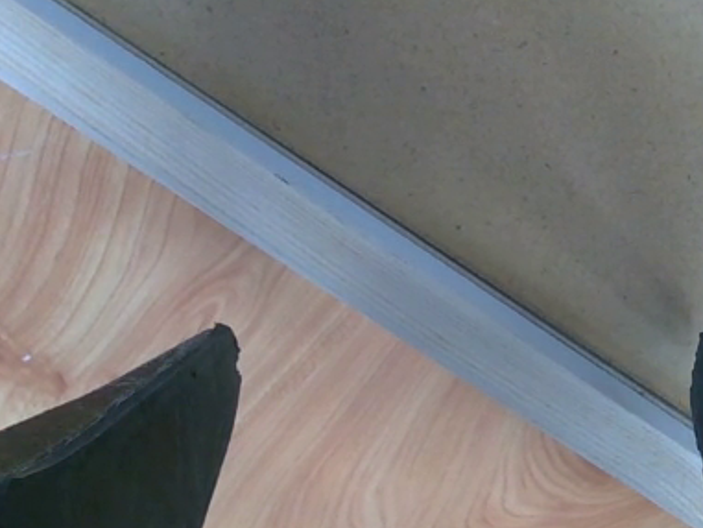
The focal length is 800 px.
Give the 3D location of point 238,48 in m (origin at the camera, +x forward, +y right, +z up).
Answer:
(0.146, -0.019, 0.038)

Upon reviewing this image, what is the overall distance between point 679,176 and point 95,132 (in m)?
0.104

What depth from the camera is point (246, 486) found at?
0.215 m

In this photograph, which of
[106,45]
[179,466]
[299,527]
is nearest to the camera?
[179,466]

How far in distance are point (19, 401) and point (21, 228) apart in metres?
0.053

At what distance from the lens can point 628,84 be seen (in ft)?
0.424

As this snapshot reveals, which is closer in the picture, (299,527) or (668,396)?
(668,396)

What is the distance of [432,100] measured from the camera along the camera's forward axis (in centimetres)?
14.0

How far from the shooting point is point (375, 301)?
0.152 metres

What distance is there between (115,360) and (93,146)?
5.6 centimetres

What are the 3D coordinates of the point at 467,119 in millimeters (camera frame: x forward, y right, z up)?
(140, 21, 26)

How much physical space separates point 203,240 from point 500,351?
71 millimetres

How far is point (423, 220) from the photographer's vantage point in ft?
0.500

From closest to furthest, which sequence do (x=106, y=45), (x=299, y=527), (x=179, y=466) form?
(x=179, y=466) < (x=106, y=45) < (x=299, y=527)

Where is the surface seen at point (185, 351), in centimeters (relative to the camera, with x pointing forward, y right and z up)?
(13.2, -2.6, -1.4)

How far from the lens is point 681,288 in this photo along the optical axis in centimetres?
14.5

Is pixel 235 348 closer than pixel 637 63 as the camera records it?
No

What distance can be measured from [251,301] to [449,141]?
0.215 ft

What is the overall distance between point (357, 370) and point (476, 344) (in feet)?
0.142

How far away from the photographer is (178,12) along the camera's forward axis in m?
0.145

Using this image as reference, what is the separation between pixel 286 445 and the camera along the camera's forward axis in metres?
0.204

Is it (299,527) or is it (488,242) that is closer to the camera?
(488,242)

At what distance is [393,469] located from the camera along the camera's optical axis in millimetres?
199
